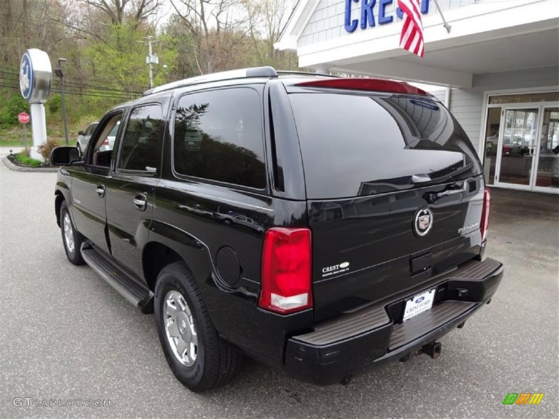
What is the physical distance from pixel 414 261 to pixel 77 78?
47046 mm

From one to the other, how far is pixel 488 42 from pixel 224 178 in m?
7.17

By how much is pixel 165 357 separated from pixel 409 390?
170 cm

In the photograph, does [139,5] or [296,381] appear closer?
[296,381]

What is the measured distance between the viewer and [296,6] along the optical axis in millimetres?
9703

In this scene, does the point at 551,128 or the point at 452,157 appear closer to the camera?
the point at 452,157

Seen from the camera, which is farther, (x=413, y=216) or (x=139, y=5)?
(x=139, y=5)

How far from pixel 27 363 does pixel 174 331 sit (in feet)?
3.99

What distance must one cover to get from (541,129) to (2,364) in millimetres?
12101

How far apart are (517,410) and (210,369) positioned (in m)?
1.91

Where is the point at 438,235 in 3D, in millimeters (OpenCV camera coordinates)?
(971, 162, 2475)

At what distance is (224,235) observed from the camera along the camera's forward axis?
2.15 m

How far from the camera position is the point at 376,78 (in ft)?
8.32

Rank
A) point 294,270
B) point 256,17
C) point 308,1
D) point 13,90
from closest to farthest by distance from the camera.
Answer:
point 294,270 → point 308,1 → point 256,17 → point 13,90

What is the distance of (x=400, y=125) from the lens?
2.48 m

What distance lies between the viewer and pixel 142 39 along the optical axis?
37.5m

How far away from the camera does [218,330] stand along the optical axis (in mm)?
2289

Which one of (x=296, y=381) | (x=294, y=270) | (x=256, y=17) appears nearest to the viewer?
(x=294, y=270)

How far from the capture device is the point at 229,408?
2492mm

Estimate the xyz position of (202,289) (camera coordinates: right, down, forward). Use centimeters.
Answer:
(-45, 46, 234)

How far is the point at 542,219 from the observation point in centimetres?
759

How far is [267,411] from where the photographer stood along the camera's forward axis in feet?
8.09

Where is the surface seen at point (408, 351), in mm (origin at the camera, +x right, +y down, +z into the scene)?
(699, 767, 2189)
